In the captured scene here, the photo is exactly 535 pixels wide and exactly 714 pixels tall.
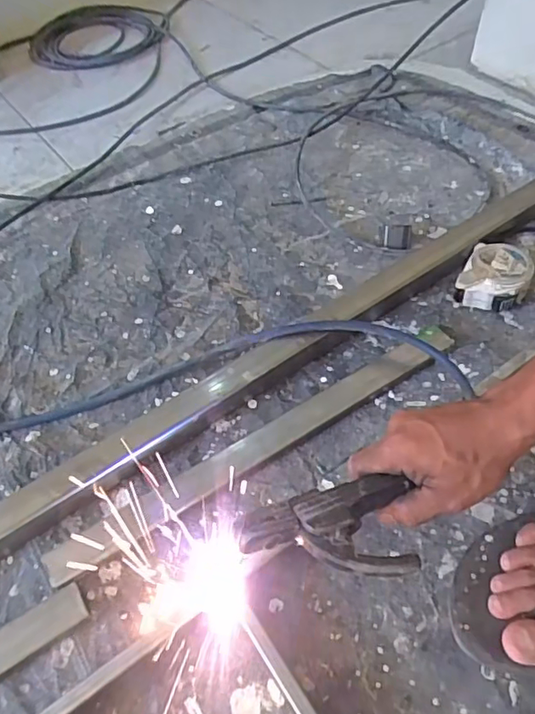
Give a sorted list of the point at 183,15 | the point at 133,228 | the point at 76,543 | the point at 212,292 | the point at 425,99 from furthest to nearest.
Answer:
the point at 183,15 > the point at 425,99 > the point at 133,228 > the point at 212,292 > the point at 76,543

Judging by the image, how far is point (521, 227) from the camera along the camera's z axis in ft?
2.336

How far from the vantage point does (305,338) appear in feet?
1.927

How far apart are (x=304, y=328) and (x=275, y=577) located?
24.4 cm

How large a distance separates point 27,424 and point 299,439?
28.5cm

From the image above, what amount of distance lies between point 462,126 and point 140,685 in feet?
2.721

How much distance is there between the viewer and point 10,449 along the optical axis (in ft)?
1.844

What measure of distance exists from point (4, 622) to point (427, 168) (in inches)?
29.76

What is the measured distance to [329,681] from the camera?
1.446 feet

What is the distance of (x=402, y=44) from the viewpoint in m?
1.108

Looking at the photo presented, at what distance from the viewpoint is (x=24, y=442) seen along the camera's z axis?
559 millimetres

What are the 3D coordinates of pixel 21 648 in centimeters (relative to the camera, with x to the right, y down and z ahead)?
(-19.9, 23.6, 45.3)

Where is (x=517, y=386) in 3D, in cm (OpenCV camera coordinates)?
(18.7, 2.2, 41.7)

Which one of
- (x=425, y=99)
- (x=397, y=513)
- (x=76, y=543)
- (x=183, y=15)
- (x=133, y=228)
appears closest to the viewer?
(x=397, y=513)

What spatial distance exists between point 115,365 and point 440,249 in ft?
1.330

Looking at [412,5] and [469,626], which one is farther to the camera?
[412,5]

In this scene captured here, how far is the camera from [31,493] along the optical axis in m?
0.501

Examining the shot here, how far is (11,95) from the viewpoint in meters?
0.980

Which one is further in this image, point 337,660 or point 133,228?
point 133,228

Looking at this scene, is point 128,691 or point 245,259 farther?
point 245,259

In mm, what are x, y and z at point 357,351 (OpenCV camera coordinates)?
(101, -7, 623)

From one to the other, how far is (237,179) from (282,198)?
0.081 meters

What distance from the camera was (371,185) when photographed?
0.792 m
